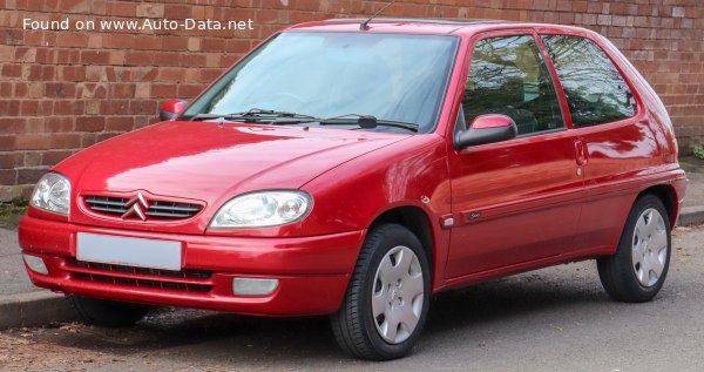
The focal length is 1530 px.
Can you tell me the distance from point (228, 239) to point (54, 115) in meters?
5.01

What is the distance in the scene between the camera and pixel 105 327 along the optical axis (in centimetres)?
804

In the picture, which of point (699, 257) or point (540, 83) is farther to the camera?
point (699, 257)

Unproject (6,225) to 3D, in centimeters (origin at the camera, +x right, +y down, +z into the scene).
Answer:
(-238, 27, 1049)

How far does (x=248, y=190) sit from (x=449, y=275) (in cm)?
141

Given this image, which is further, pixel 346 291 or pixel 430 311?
pixel 430 311

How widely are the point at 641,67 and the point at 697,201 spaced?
11.1ft

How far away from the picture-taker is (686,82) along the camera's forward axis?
18344mm

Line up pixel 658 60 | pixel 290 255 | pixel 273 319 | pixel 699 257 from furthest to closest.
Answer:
pixel 658 60 > pixel 699 257 > pixel 273 319 > pixel 290 255

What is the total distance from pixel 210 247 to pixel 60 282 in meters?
0.87

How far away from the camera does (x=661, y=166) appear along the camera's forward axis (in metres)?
9.36

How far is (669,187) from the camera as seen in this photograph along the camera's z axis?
9477 mm

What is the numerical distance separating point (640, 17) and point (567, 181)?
31.3 feet

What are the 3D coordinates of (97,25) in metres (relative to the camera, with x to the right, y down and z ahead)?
(-1.91, -1.21, 11.45)

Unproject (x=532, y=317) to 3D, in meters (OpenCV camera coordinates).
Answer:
(1.04, 0.76, 8.77)

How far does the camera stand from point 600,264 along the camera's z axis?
9.24 metres

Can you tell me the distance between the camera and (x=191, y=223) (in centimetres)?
668

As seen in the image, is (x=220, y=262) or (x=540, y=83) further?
(x=540, y=83)

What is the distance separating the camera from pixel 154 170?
22.9 ft

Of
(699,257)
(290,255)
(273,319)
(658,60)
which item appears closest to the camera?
(290,255)

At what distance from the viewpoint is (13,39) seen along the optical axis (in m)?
10.9

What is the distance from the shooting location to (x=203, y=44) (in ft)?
40.6

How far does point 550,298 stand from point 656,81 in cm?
880
